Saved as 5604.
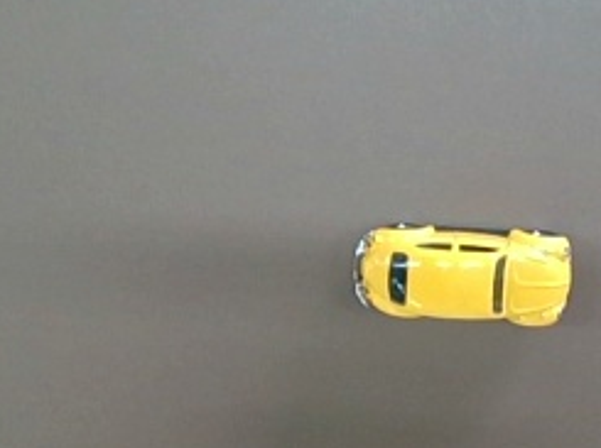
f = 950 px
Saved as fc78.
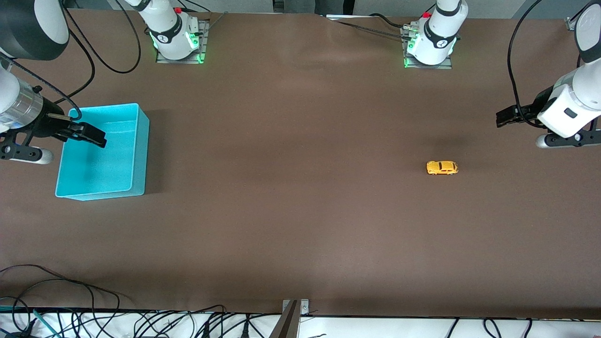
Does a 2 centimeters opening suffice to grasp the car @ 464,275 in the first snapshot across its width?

Nope

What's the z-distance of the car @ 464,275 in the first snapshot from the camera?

47.0 centimeters

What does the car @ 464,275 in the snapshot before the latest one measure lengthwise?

11.2 centimeters

